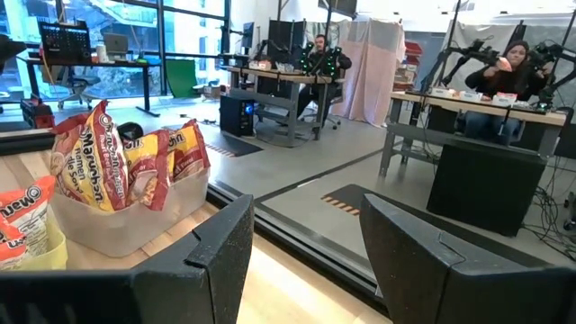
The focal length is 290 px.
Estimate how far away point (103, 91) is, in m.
4.33
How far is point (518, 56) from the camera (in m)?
2.38
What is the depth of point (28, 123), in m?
3.18
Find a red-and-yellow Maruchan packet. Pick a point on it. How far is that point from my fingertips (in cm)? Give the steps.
Where the fingertips would meet: pixel (315, 212), depth ≈ 10.9 cm
Red-and-yellow Maruchan packet: pixel (93, 176), depth ≈ 32.0 cm
Ahead = object depth - fingertip depth = 32.0 - 10.9 = 21.1 cm
Right of the fingertips ≈ -22.3 cm
Down from the fingertips ≈ -0.3 cm
Distance = √(ahead² + right² + down²) = √(21.1² + (-22.3)² + (-0.3)²) = 30.7 cm
